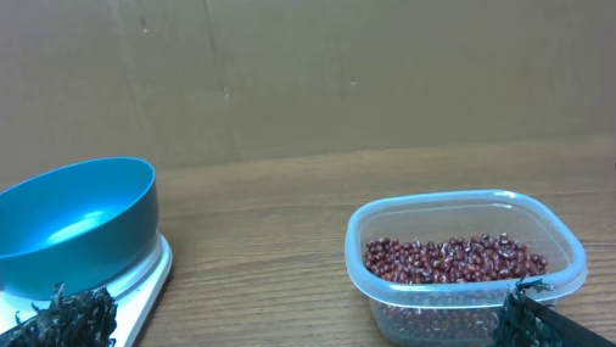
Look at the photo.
Depth to the brown cardboard wall at x=410, y=49, please. Tell me briefly. -> That's 0.554m.
What is the depth value of the spot at x=370, y=14? Tell me briefly. -> The spot at x=370, y=14 sits about 0.536m away.
Measure how far the brown cardboard wall at x=410, y=49 and the spot at x=268, y=27 are from each other. Tell me briefly. -> About 0.203m apart.
camera to the spot at x=234, y=301 distance pls
Tell me briefly. -> Around 0.363m.
depth check: the bowl at x=56, y=224 vs the spot at x=533, y=89, which is farther
Tell me briefly. -> The spot at x=533, y=89, it's more distant.
